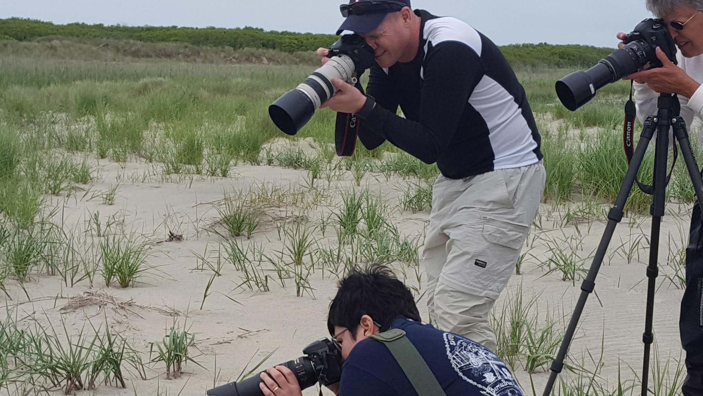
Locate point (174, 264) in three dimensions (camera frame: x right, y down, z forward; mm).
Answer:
(-1180, 440, 6569)

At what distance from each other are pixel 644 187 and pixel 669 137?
29 centimetres

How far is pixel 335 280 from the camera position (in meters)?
6.12

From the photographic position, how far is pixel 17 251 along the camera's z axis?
19.0ft

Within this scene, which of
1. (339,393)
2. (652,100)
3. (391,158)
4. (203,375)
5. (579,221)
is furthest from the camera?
(391,158)

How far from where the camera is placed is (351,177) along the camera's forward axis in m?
10.2

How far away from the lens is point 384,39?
363 cm

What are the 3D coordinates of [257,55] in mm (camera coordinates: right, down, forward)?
(-4294, -6483, 45748)

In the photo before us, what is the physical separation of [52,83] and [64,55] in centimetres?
1818

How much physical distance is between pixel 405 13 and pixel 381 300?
4.79 ft

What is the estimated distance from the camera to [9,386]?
4068 mm

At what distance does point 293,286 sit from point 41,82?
15.8m

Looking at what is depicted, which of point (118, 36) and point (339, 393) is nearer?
point (339, 393)

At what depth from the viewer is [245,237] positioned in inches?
285

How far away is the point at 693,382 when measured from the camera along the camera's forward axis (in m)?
3.21

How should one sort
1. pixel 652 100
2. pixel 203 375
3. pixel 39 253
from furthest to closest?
pixel 39 253
pixel 203 375
pixel 652 100

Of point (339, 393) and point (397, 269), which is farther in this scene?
point (397, 269)

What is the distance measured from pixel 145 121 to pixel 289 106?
9.91m

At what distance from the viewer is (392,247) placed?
6.73 meters

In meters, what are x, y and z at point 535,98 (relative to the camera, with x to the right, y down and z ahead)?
(3.85, -2.07, 21.43)

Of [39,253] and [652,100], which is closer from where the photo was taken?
[652,100]

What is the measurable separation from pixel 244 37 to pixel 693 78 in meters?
49.4

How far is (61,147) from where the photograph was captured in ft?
36.2
